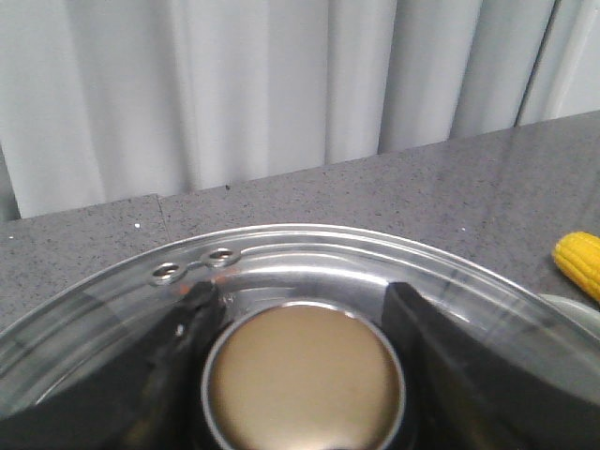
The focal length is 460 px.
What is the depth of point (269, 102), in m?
0.482
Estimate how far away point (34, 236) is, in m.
0.428
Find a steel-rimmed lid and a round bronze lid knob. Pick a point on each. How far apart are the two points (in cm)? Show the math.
Steel-rimmed lid: at (309, 258), depth ≈ 21.8 cm
Round bronze lid knob: at (304, 379), depth ≈ 8.5 cm
Gap across the image ≈ 0.8 cm
Depth gap = 21.8 - 8.5 = 13.3 cm
Straight-line distance = sqrt(gap across the image^2 + depth gap^2) = sqrt(0.8^2 + 13.3^2) = 13.3 cm
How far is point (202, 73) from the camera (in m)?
0.455
